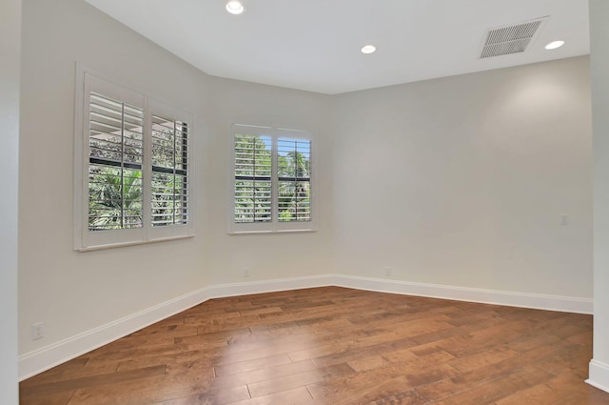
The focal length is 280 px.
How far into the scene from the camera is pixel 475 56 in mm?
3271

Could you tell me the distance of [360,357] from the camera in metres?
2.27

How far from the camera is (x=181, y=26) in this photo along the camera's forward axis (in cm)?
272

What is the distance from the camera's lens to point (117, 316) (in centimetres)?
265

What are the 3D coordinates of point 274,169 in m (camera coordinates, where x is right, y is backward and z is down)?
(-0.44, -4.07, -0.49)

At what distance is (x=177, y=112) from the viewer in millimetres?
3311

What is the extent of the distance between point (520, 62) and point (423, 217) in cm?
223

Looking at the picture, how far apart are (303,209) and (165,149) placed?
2.05 meters

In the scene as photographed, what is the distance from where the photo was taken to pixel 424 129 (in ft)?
12.8

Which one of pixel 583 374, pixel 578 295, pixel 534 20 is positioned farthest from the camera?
pixel 578 295

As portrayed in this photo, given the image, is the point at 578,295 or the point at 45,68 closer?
the point at 45,68

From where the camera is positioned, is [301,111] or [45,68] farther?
[301,111]

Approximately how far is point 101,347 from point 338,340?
83.6 inches

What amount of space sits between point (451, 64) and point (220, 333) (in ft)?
13.4

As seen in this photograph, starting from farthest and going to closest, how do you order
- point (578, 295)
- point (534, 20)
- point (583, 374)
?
point (578, 295) > point (534, 20) > point (583, 374)

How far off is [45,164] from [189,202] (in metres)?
1.47

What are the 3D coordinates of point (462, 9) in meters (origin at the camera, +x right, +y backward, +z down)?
(1.42, -2.48, -1.73)

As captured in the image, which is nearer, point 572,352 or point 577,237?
point 572,352

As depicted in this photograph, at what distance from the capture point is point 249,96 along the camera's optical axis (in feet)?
13.0

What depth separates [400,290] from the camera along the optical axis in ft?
13.1

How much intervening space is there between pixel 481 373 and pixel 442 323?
0.91 metres

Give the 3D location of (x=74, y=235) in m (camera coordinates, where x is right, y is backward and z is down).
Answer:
(-1.94, -2.33, 0.28)

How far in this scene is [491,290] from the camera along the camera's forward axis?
3.59m
